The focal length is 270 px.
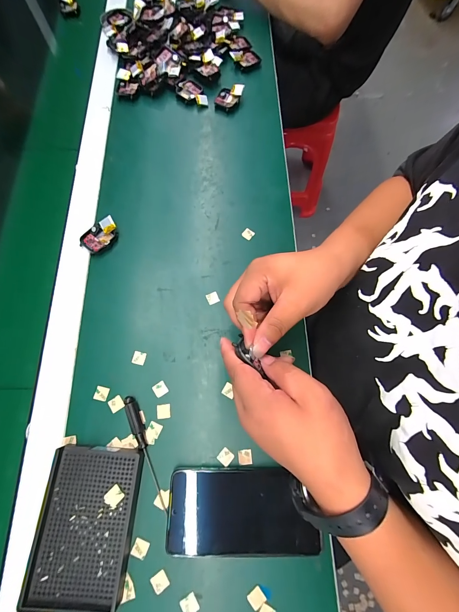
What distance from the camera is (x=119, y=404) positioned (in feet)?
1.076

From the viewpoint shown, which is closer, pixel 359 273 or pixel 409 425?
pixel 409 425

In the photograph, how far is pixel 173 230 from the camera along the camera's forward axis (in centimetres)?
40.8

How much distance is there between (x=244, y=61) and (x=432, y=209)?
49.7cm

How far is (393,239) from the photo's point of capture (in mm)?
272

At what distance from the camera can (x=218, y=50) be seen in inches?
19.89

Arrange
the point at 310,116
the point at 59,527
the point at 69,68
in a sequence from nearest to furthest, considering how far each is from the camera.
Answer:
1. the point at 59,527
2. the point at 69,68
3. the point at 310,116

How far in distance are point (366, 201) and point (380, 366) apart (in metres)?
0.220

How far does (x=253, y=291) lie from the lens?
0.259m

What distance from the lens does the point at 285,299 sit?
0.841 ft

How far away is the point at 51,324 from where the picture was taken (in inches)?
14.33

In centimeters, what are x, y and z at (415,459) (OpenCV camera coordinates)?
(14.1, 11.6, 20.6)

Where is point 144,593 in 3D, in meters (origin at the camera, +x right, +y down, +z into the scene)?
(-0.086, 0.292, 0.276)

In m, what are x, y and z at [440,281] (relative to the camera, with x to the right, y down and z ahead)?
(0.164, -0.019, 0.212)

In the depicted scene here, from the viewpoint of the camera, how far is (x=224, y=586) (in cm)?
28.0

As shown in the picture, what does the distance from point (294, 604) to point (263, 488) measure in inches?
4.33

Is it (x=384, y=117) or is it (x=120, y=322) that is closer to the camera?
(x=120, y=322)

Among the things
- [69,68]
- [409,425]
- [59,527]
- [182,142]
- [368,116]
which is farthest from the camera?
[368,116]

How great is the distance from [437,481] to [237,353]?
0.562ft

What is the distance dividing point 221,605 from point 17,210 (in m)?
1.267

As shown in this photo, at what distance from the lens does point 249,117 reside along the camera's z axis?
488 mm

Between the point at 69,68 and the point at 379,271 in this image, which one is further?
the point at 69,68

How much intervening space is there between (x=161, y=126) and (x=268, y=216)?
24.8 centimetres
